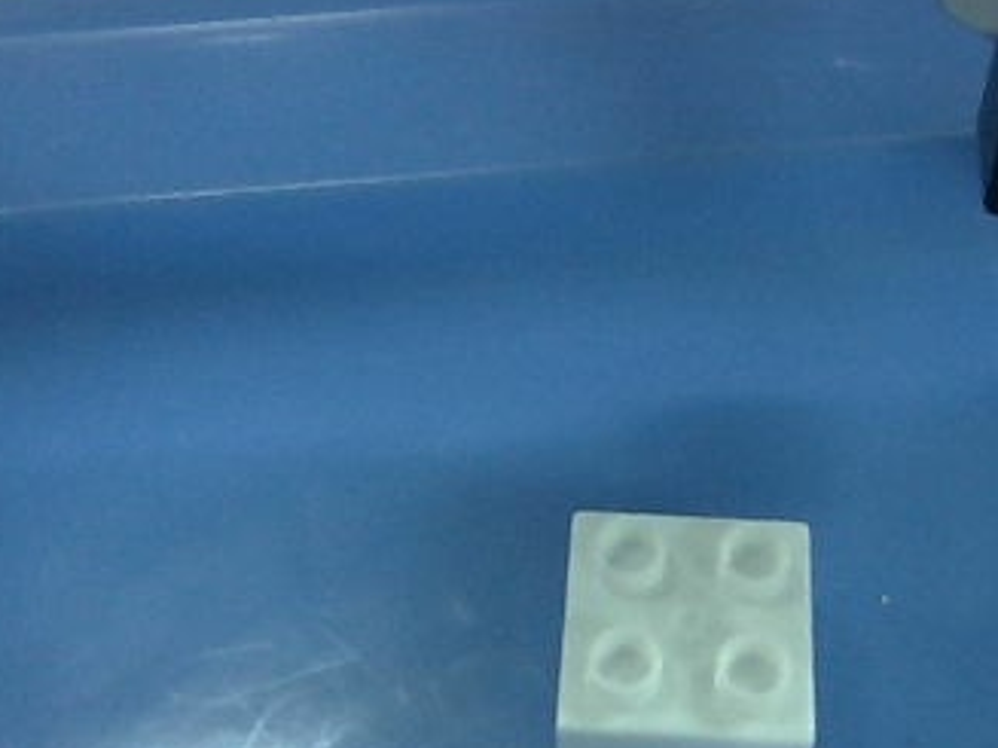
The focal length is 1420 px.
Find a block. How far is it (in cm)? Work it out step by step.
Position in the image: (685, 651)
Edge pixels: (563, 651), (810, 651)
Size in the image = 810 - 563 = 247 px
Physical size ~ 3.2 cm
Distance = focal length * physical size / size in the image = 1420 * 3.2 / 247 = 18.4 cm
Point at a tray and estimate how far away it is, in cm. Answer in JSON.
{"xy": [148, 367], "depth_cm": 23.1}
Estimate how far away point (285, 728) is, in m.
0.198
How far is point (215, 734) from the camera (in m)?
0.197
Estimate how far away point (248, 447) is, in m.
0.223
